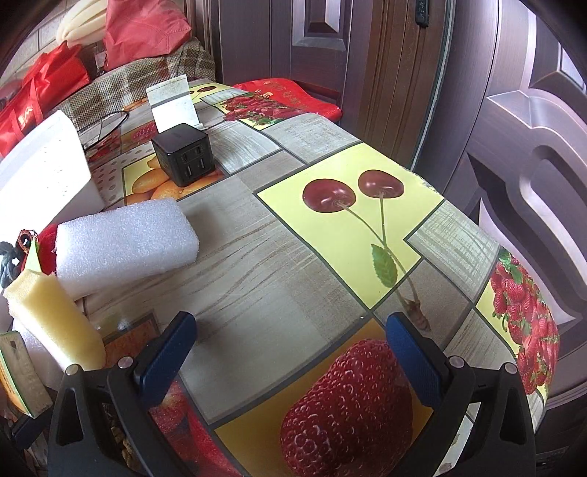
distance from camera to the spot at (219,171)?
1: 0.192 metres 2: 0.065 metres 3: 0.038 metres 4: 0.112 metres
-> 1: 0.192 metres
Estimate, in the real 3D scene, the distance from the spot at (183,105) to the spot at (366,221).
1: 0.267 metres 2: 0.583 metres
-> 1: 0.267 metres
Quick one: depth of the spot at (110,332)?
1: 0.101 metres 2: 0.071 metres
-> 1: 0.101 metres
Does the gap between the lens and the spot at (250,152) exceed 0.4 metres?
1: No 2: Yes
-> 1: No
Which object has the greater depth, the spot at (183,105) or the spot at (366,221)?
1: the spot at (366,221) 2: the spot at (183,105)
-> 2: the spot at (183,105)
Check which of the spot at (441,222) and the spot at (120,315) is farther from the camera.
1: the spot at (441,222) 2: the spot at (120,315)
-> 1: the spot at (441,222)
